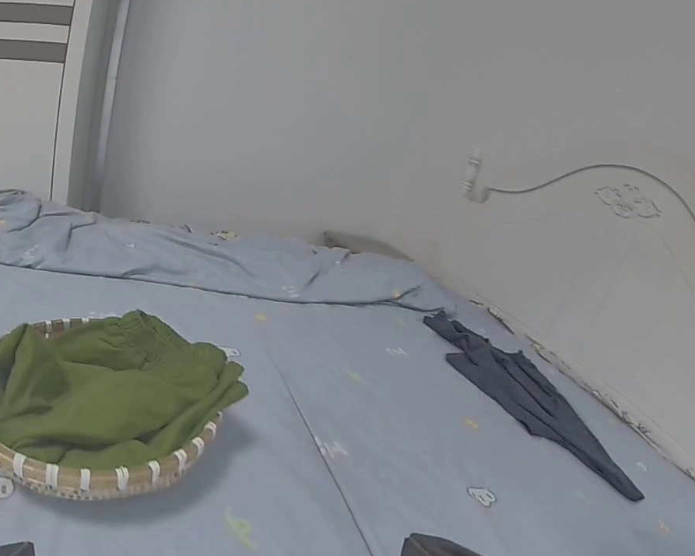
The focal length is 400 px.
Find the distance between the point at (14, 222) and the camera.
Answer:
~74.2 centimetres
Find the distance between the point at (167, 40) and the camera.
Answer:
~150.7 centimetres
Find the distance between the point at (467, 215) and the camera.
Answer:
~178.4 centimetres
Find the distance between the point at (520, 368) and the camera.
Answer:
~110.1 centimetres
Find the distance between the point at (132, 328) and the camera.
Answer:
~41.4 centimetres
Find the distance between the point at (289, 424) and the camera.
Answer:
~51.9 centimetres
